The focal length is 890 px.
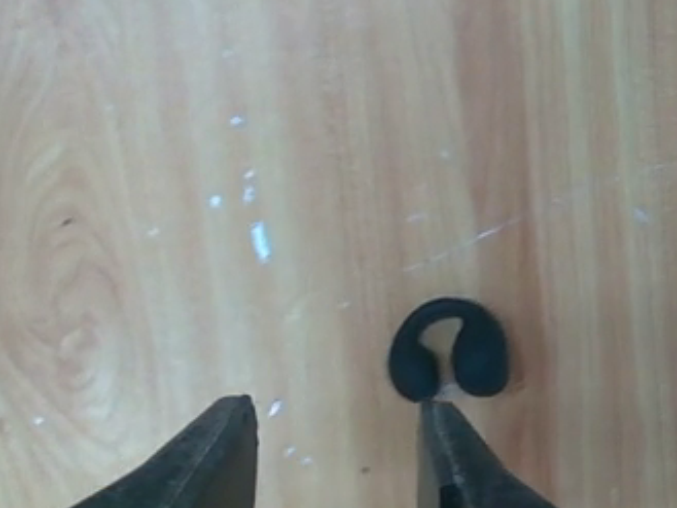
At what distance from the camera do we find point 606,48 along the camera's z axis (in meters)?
0.189

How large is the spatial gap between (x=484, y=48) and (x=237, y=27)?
0.053 meters

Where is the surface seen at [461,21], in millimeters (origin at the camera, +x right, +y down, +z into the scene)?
(26, -49, 191)

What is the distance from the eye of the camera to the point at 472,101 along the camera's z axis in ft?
0.630

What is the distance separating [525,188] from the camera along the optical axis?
0.632 ft

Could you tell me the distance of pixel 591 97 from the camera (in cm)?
19.0

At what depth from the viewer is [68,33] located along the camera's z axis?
0.198 metres

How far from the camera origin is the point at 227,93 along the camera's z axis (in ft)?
0.645

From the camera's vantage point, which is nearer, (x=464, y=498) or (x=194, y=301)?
(x=464, y=498)

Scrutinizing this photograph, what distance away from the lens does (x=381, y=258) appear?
0.646 feet

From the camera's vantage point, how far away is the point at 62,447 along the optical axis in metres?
0.208

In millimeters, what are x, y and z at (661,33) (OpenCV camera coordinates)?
(68, -46, 187)

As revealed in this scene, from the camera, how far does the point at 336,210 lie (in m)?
0.197

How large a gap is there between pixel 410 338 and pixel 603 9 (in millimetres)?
81

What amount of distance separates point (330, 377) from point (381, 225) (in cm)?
3.7

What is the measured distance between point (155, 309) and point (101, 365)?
1.9 centimetres

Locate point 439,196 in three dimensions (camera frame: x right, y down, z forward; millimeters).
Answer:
(22, -12, 195)

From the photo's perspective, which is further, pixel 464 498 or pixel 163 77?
pixel 163 77

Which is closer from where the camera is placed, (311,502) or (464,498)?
(464,498)

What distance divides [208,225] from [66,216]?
3.3cm

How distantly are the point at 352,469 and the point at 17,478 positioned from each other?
0.264ft
